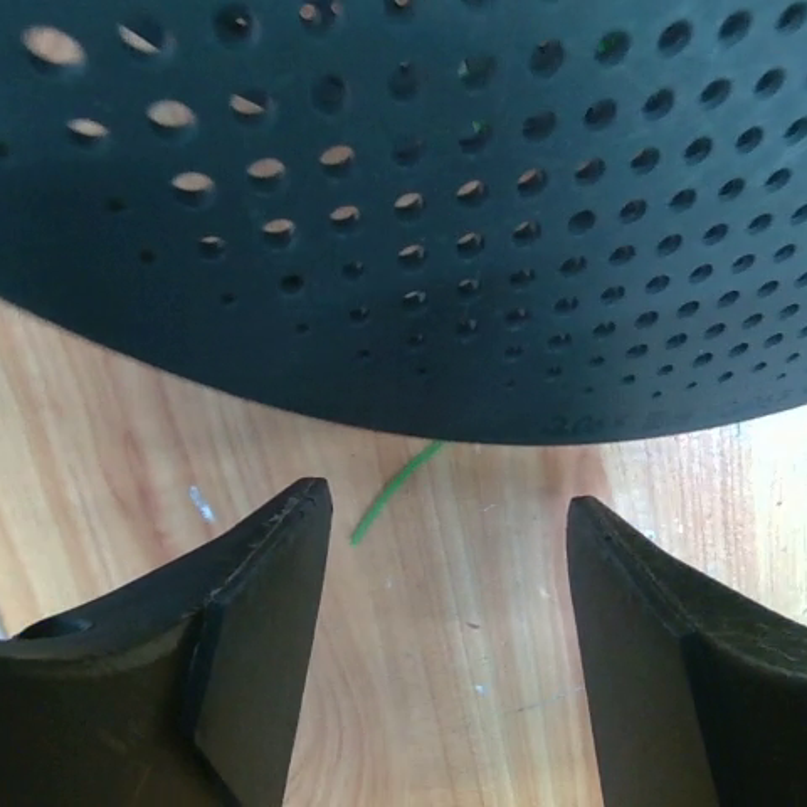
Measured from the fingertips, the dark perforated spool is 10.0 cm away.
